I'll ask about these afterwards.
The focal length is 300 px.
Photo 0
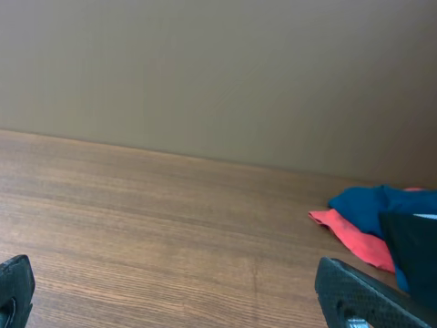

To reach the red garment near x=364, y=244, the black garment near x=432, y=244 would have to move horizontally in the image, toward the left.
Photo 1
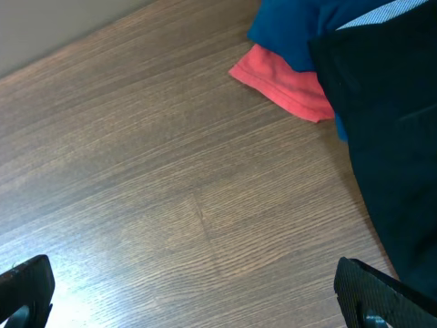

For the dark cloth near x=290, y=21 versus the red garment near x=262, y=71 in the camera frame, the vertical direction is up.
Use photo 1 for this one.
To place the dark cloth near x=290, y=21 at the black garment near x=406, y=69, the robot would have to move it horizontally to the right in the image.
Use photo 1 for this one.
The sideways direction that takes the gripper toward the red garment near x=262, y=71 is right.
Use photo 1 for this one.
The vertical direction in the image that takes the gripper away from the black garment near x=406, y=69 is down.
